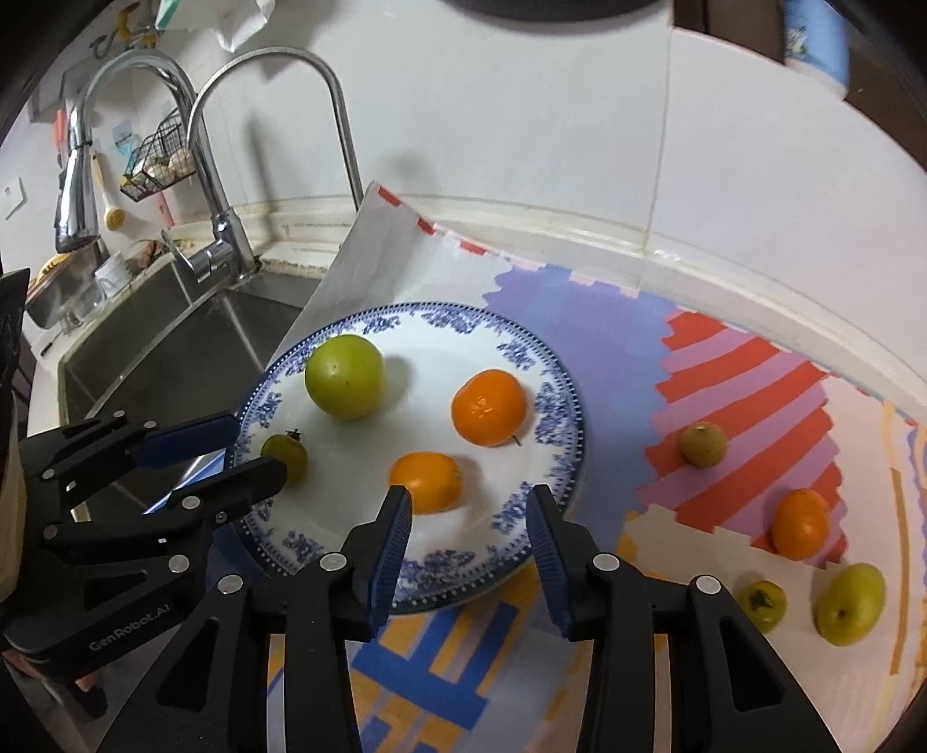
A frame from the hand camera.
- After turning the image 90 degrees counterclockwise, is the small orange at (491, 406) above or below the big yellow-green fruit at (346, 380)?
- above
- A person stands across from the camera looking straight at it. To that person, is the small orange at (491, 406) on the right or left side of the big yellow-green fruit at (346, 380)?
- left
